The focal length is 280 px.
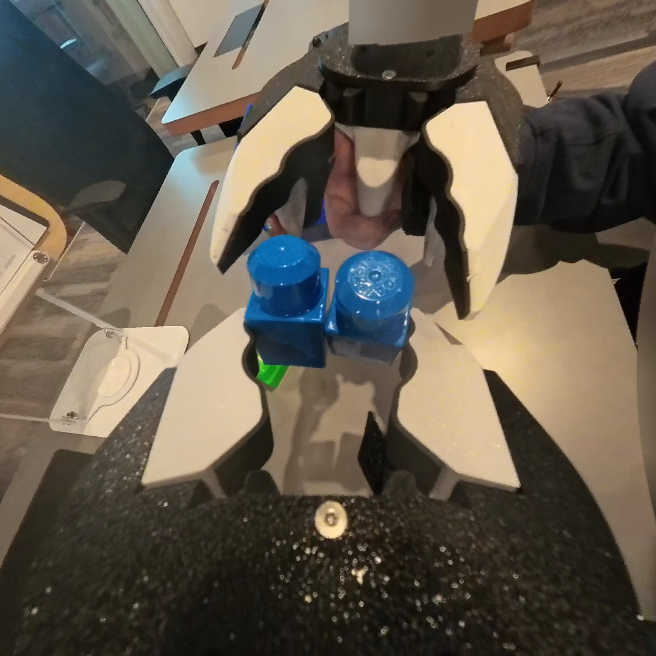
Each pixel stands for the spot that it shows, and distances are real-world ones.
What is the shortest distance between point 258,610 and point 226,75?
92.3cm

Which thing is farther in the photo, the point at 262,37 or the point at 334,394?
the point at 262,37

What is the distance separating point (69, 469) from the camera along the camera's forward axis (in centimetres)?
38.0

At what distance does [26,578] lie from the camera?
0.33 meters

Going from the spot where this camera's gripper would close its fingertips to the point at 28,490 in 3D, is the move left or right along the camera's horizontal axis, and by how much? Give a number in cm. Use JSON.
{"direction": "left", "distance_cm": 42.2}

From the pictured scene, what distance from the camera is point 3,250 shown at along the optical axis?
301mm

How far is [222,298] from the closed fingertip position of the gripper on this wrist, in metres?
0.34

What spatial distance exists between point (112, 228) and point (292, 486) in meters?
0.99

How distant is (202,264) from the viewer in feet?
1.59

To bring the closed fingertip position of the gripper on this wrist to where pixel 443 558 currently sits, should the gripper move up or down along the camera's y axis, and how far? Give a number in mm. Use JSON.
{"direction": "down", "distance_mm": 47}

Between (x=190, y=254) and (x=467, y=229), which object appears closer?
(x=467, y=229)

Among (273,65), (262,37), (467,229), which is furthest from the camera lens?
(262,37)

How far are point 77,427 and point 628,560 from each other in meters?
0.62

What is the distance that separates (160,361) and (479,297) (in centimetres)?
44.5

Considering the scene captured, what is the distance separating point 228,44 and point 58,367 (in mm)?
1808

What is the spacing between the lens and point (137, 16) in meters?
2.82

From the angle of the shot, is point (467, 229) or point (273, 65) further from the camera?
point (273, 65)

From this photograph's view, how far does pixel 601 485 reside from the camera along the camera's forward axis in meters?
0.22

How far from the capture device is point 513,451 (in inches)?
2.57

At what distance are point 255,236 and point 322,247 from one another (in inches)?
12.43

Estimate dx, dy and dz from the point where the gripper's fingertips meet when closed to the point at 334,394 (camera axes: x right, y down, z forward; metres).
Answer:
(0.007, 0.085, 0.170)

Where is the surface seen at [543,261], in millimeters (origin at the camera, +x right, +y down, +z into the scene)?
(240, -74, 307)

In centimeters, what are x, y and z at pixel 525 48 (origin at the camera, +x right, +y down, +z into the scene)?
(109.7, -155.5, 153.0)

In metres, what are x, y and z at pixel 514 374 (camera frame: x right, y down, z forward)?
(0.182, 0.046, 0.269)

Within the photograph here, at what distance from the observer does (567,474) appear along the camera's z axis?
0.06 meters

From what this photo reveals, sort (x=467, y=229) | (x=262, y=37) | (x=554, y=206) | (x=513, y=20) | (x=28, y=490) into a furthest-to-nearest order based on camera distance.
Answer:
(x=262, y=37) → (x=513, y=20) → (x=28, y=490) → (x=554, y=206) → (x=467, y=229)

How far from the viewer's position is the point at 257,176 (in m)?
0.11
